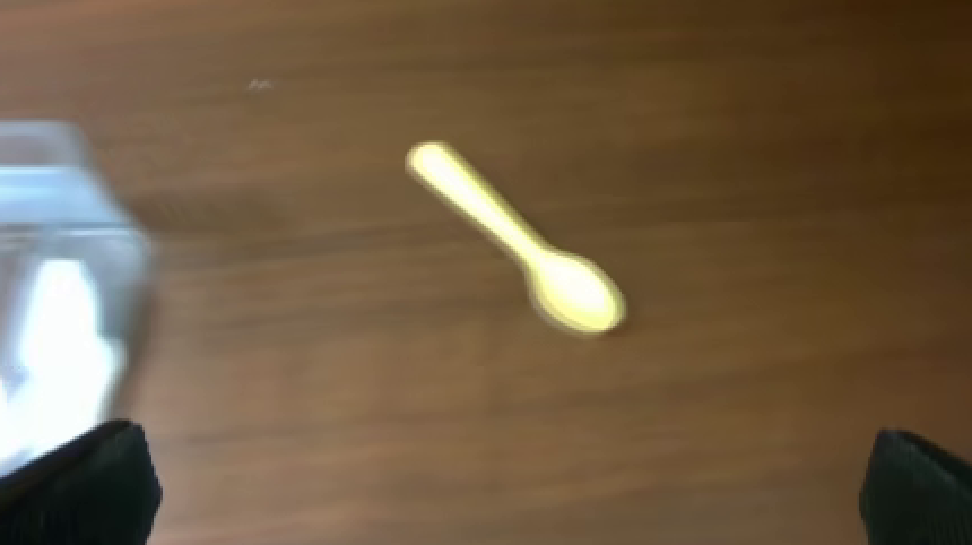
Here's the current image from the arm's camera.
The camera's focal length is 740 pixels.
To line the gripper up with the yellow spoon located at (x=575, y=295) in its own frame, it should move 4 centimeters right and 15 centimeters down.
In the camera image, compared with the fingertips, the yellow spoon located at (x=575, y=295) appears higher.
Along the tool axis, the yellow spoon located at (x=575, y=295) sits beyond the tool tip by 27 centimeters.
